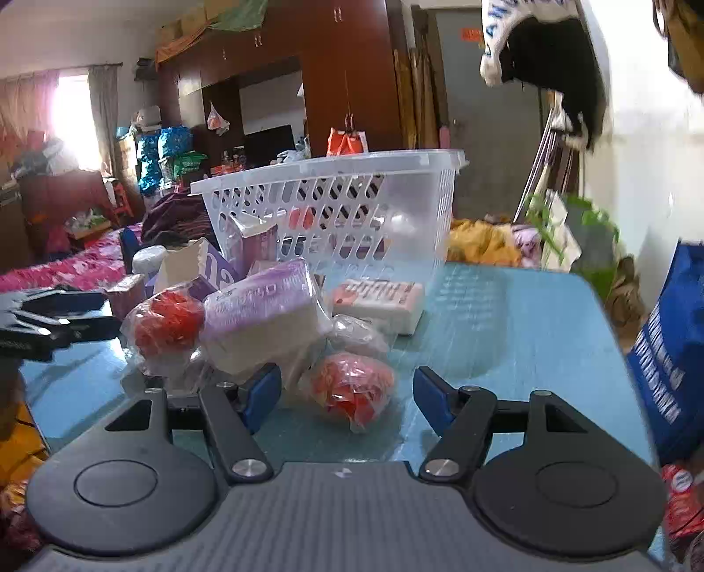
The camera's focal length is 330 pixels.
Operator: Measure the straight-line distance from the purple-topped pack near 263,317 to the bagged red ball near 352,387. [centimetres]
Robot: Around 5.0 centimetres.
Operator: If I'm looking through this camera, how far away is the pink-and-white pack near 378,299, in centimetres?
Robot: It's 24.3 centimetres away.
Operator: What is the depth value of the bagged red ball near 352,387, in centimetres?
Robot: Depth: 14.4 centimetres.
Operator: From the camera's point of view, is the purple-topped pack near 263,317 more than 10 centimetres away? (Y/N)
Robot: Y
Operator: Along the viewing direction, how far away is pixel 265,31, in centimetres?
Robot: About 213.7 centimetres.
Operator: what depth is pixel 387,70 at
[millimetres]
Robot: Its depth is about 2024 millimetres.
